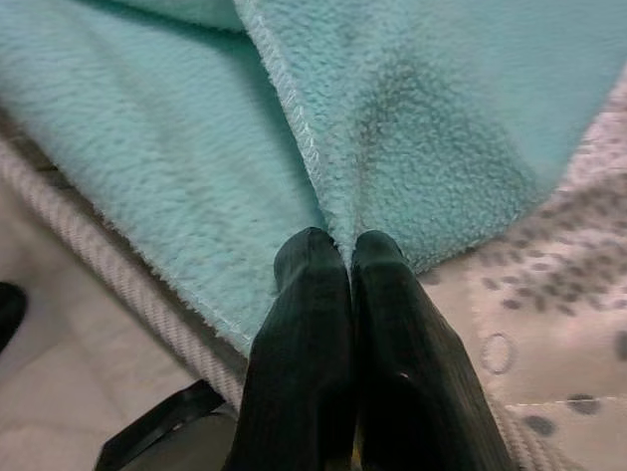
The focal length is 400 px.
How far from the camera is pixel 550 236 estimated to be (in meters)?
0.118

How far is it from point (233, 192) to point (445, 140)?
5.6 cm

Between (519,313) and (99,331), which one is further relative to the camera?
(99,331)

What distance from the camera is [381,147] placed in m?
0.103

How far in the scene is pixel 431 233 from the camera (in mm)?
110

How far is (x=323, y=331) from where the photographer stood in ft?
0.206

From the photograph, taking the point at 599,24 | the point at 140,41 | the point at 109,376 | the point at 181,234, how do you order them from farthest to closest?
the point at 109,376
the point at 599,24
the point at 140,41
the point at 181,234

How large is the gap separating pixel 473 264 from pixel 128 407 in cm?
51.3

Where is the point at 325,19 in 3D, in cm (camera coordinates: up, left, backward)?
(5.1, -0.3, -9.6)

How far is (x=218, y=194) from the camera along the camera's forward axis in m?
0.100

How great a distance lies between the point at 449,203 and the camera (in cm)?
11.0

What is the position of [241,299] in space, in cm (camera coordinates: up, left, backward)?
(-1.4, 1.6, -9.1)

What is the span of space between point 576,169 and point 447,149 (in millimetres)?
50

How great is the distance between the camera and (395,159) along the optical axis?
105 millimetres

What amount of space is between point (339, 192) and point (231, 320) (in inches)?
1.48

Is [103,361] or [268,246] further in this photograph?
[103,361]

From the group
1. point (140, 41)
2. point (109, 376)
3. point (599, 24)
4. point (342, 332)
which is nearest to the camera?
point (342, 332)

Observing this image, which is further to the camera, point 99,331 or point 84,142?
point 99,331

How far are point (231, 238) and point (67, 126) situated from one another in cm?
5.0

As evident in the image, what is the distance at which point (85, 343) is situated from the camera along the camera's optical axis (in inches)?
20.73

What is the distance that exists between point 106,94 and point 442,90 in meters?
0.086

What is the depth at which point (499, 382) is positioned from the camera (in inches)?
4.12

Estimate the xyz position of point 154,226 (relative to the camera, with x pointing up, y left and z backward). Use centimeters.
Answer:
(0.2, 3.6, -9.2)
